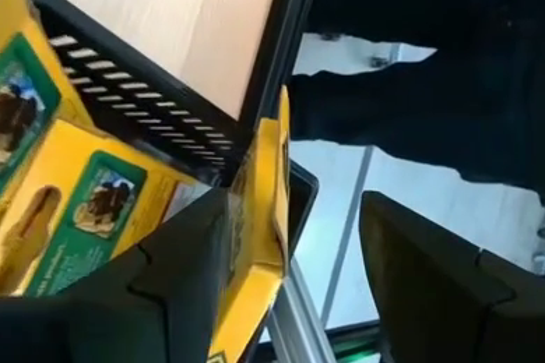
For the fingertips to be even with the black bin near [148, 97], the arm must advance 6 cm.
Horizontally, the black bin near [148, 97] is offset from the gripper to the left.
